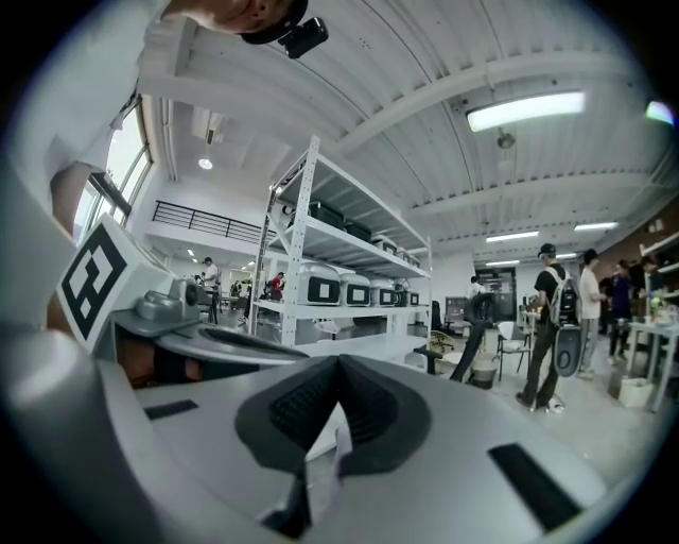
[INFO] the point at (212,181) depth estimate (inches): 171.4
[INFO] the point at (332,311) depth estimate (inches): 30.7
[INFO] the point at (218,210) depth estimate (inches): 183.5
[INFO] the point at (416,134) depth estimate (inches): 54.0
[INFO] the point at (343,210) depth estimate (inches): 53.7
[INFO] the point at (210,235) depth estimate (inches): 186.7
